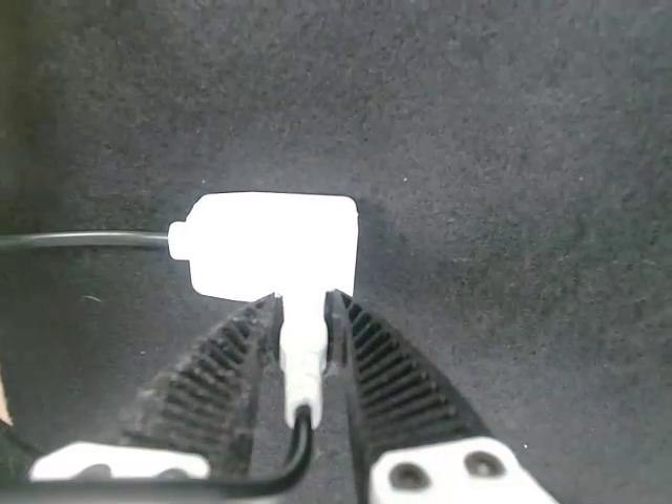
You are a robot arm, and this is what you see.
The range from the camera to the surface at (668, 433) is eighteen centimetres.
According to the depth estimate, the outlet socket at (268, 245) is fourteen centimetres from the camera.
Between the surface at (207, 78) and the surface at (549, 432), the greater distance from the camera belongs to the surface at (549, 432).
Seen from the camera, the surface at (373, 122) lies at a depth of thirteen centimetres.
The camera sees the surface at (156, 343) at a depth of eighteen centimetres.
